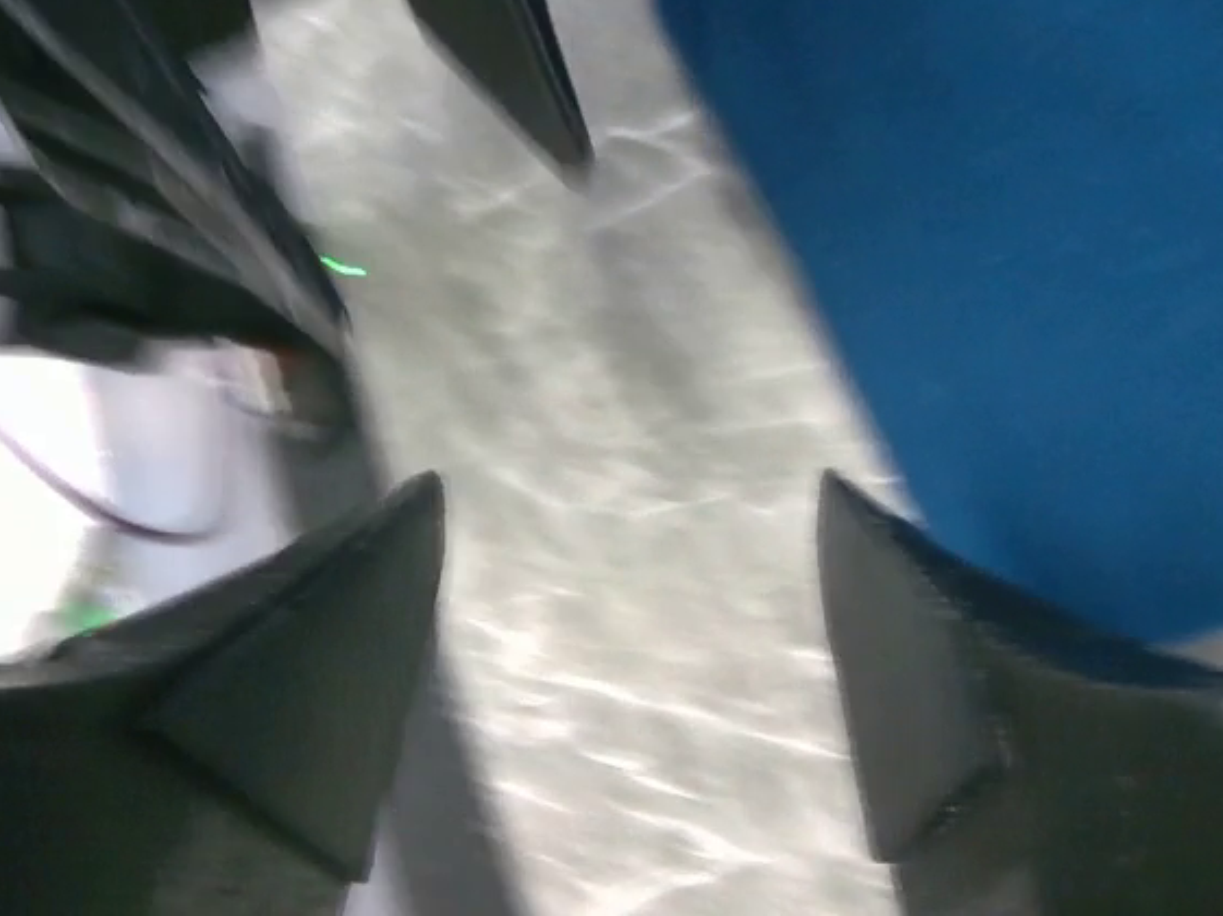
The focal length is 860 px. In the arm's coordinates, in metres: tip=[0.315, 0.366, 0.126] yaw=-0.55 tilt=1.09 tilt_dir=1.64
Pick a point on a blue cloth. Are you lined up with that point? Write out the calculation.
Blue cloth: at (1025, 103)
Spot straight below the gripper: (944, 441)
Error right in the picture ≈ 0.019 m
Error up in the picture ≈ 0.081 m
Picture right, in the arm's axes = (cos(yaw), sin(yaw)) = (cos(-0.55), sin(-0.55)) = (0.853, -0.523)
Picture up, in the arm's axes = (-sin(yaw), cos(yaw)) = (0.523, 0.853)
Move = error right · picture right + error up · picture up = 0.019 · (0.853, -0.523) + 0.081 · (0.523, 0.853) = (0.059, 0.059) m
Goal = tip + move = (0.315, 0.366) + (0.059, 0.059) = (0.374, 0.425) m
Length of the move = √(0.059² + 0.059²) = 0.083 m
Lined up (within 0.02 m)? 0.083 ≥ 0.02, so no
